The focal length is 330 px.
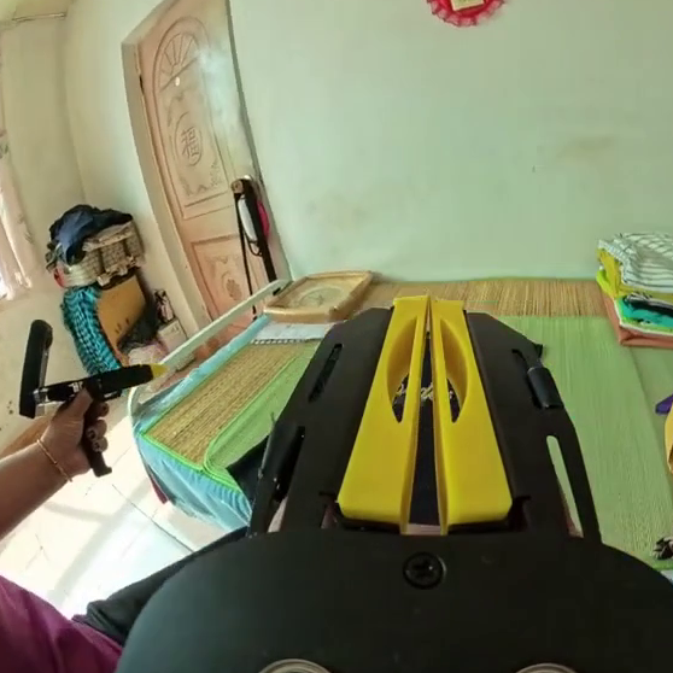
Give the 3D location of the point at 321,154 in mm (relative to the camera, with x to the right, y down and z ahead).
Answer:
(-106, -846, 1467)

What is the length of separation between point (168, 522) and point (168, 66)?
264.9 centimetres

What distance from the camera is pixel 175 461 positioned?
3.164 feet

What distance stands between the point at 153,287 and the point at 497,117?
293.6 cm

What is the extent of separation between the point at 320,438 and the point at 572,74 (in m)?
1.446

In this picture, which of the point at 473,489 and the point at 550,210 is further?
the point at 550,210

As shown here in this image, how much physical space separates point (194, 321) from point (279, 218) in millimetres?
1361

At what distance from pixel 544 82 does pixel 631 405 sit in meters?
1.158

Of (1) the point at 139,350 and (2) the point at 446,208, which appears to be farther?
(1) the point at 139,350

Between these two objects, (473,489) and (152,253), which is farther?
(152,253)

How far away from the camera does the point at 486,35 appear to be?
2.798 feet

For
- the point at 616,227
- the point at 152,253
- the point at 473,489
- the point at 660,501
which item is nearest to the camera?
the point at 473,489

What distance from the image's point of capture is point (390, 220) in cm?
146.3

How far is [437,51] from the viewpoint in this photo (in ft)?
3.205

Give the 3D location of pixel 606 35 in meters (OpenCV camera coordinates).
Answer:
(0.884, -1.095, 0.614)

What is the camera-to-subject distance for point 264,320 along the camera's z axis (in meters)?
1.631

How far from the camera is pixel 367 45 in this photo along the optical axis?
42.96 inches

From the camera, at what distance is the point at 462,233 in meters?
1.320

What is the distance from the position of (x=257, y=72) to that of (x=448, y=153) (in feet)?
3.590

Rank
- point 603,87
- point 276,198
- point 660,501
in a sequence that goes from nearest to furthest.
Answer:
1. point 660,501
2. point 603,87
3. point 276,198

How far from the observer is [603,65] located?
0.684 m

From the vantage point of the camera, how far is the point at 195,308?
2.720 m

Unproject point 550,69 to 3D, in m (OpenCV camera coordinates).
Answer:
(0.720, -0.986, 0.802)
